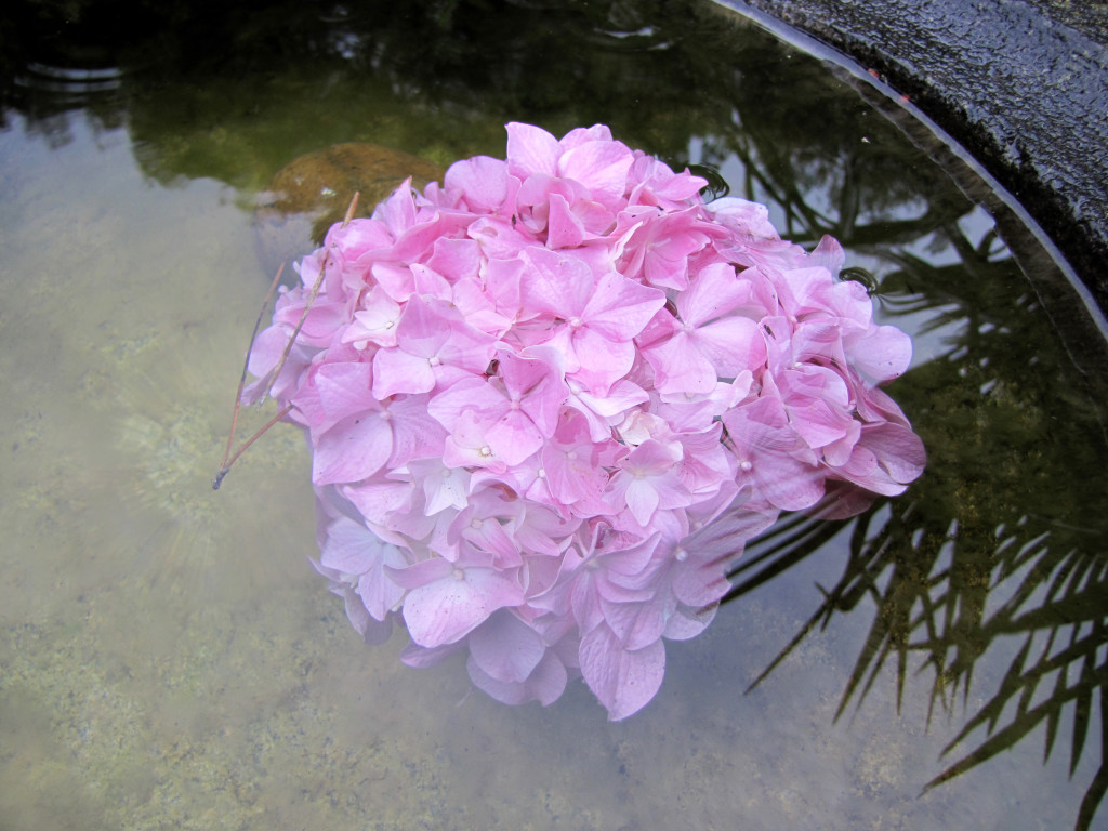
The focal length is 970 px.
So how far away from us is the floating flower in this picture in centimeters? Answer in a sentence.
=> The camera is 22.8 cm from the floating flower.
Tell me which of the pink petal near (620, 672) and the thin brown stem near (246, 371) sits nearer to the lens. Answer in a sentence.
=> The pink petal is closest.
Which is the more distant of the spot at (301, 328) and the spot at (615, 40)? Tell me briefly.
=> The spot at (615, 40).
Which of the spot at (144, 551) and the spot at (505, 532) is the camera farther from? Answer in a sentence.
=> I'd go with the spot at (144, 551).
How far is the floating flower near (572, 411) from the spot at (144, 551) in centimeters? Answer in a sentence.
=> The distance is about 17.6 cm.
